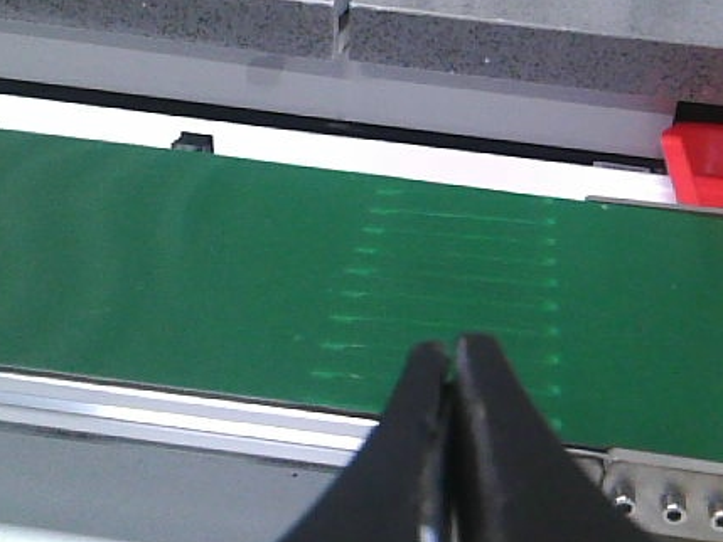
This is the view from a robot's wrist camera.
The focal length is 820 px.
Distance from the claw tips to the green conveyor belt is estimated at 21.6 cm.
